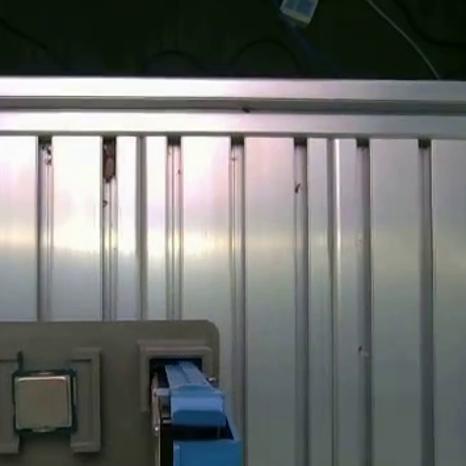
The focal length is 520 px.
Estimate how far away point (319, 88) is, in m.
0.325
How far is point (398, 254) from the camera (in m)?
0.326
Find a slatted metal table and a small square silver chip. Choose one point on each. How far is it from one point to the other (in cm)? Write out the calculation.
Slatted metal table: at (376, 305), depth ~ 32.5 cm
Small square silver chip: at (43, 401), depth ~ 29.7 cm
Difference across the image ~ 20.9 cm
Depth difference = 32.5 - 29.7 = 2.8 cm
Total distance = sqrt(difference across the image**2 + depth difference**2) = sqrt(20.9**2 + 2.8**2) = 21.1 cm
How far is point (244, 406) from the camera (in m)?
0.321
